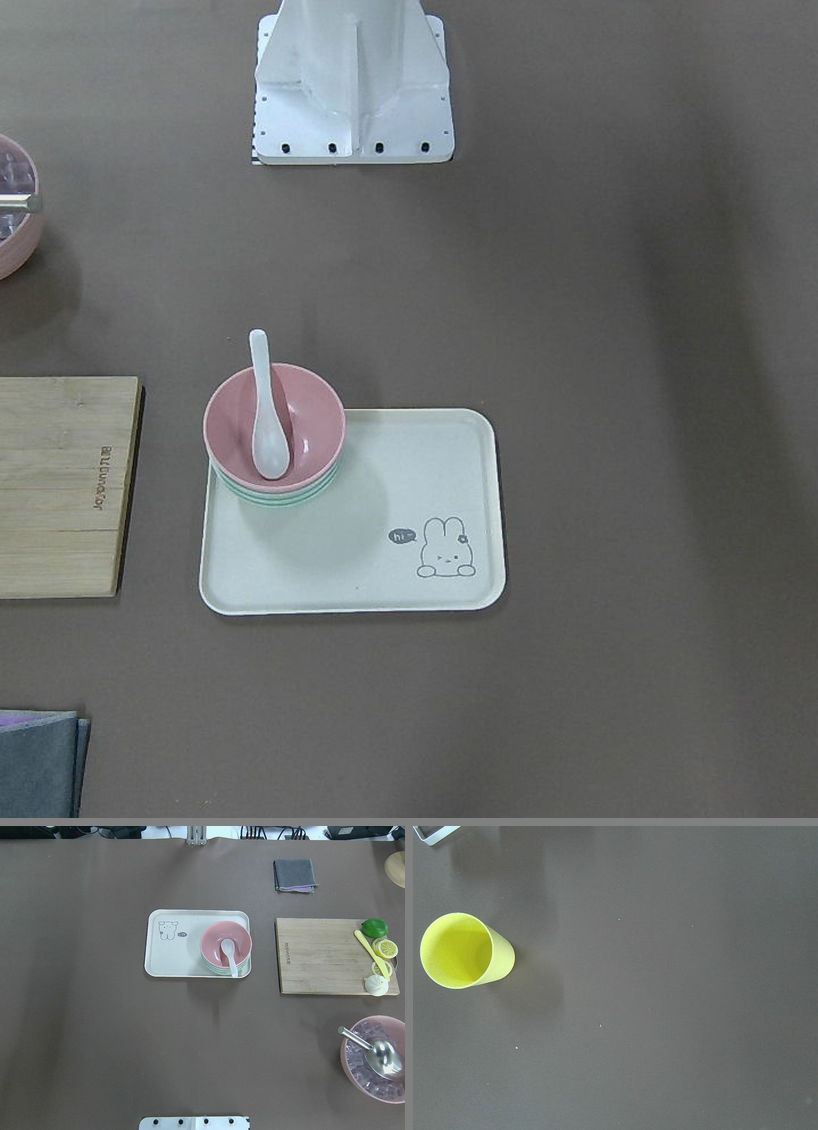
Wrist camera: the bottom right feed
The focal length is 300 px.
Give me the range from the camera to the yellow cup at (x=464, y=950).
14.2 inches

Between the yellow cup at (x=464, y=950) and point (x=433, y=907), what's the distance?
3.3 inches

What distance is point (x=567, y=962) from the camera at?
15.0 inches

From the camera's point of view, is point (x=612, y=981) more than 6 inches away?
yes

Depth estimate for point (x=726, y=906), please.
14.6 inches

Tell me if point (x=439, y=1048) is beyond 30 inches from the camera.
no

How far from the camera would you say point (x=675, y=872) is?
14.8 inches

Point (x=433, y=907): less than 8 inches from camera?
no

